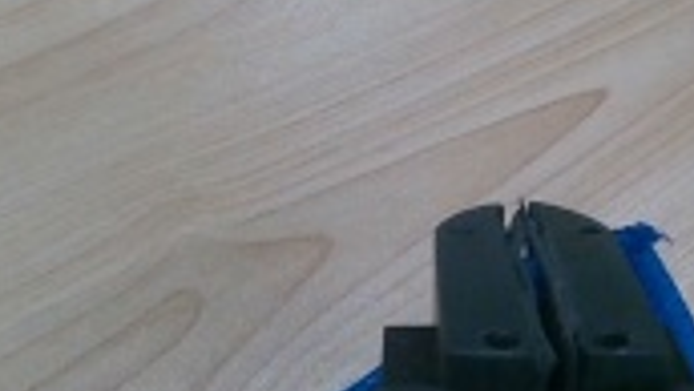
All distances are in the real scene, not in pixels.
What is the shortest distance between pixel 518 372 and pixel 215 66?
4.69 inches

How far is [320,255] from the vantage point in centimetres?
16.1

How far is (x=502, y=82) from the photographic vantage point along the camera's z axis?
18.8cm

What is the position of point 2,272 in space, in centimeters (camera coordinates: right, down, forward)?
(-5.8, 1.3, 15.4)

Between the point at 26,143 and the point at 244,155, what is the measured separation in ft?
0.13

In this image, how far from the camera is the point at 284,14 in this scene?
19.2 centimetres

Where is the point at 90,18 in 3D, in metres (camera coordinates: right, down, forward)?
(-0.052, -0.036, 0.186)

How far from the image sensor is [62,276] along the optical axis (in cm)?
15.5

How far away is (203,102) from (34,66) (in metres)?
0.03

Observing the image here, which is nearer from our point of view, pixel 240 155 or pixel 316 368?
pixel 316 368

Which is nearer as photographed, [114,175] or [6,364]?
[6,364]

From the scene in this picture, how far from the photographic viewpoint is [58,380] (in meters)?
0.14

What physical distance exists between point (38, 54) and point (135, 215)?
4.2 cm

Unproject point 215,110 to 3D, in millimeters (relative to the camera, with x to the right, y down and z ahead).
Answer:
(-25, -16, 176)

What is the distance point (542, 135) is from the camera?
181 mm

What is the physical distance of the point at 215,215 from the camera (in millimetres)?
164

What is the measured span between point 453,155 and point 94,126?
0.228 feet

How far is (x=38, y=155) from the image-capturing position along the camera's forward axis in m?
0.17

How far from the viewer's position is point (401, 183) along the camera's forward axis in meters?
0.17

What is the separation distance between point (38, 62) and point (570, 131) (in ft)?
0.35
